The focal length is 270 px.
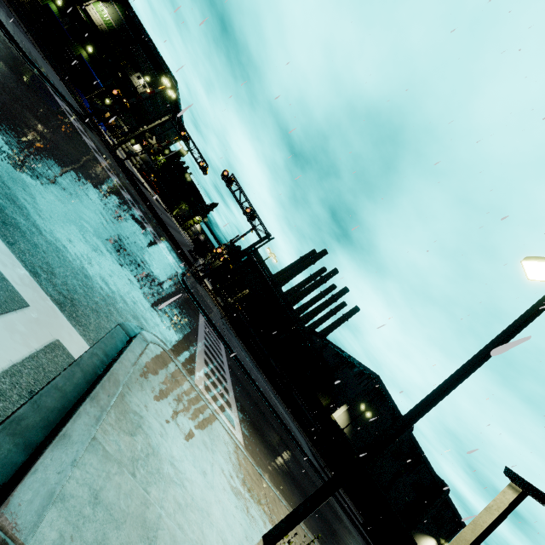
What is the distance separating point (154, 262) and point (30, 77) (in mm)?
11494

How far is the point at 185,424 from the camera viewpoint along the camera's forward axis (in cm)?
533

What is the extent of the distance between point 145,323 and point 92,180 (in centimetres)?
898

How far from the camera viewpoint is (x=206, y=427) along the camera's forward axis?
6.21 meters

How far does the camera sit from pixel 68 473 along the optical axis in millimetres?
2494

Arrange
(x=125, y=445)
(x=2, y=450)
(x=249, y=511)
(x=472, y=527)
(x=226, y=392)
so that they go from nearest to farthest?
(x=2, y=450), (x=125, y=445), (x=249, y=511), (x=472, y=527), (x=226, y=392)

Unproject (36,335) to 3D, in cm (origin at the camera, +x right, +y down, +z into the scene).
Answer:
(-312, 83, 360)

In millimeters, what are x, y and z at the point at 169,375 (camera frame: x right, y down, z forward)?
(-2303, 2303, 6066)

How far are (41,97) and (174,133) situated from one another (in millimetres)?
61451

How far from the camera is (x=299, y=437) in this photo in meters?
24.8

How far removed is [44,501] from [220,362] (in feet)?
39.6

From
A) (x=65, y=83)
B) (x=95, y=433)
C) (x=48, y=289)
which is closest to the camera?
(x=95, y=433)

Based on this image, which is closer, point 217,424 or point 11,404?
point 11,404

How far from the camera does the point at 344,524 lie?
1928 centimetres

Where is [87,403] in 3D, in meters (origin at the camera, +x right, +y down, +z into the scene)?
(-2.21, 1.56, 3.25)

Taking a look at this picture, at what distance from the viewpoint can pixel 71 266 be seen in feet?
18.5

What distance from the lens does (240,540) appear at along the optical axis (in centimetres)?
458

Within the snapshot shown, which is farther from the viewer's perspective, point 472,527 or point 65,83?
point 65,83

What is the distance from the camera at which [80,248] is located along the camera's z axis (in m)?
6.63

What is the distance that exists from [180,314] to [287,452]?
34.5 feet

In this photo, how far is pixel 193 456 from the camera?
16.0 feet

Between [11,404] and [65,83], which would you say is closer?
[11,404]

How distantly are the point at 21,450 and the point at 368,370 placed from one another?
182 ft
